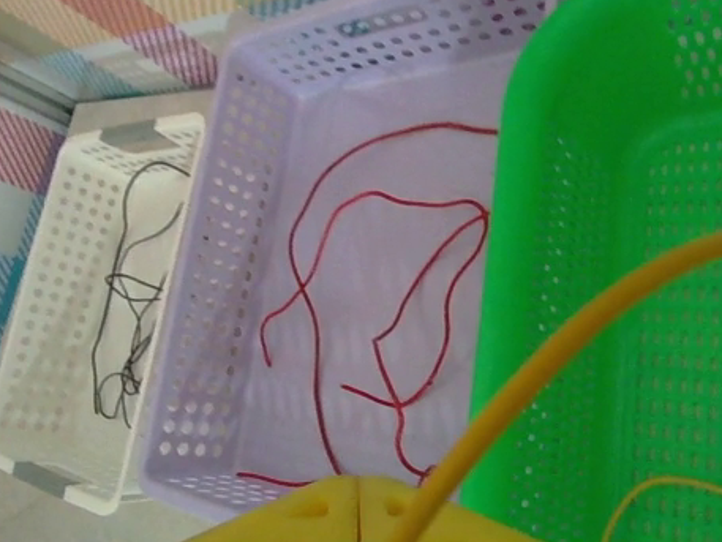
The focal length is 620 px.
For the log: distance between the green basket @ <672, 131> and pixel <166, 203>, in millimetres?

438 millimetres

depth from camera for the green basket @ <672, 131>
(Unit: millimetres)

The depth is 342 millimetres.

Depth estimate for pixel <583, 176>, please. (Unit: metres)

Its depth is about 0.323 metres.

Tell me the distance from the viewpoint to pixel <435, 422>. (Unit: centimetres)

About 38.3 centimetres.

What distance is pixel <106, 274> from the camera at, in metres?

0.616 metres, roughly.

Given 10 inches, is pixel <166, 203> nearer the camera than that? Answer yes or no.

no

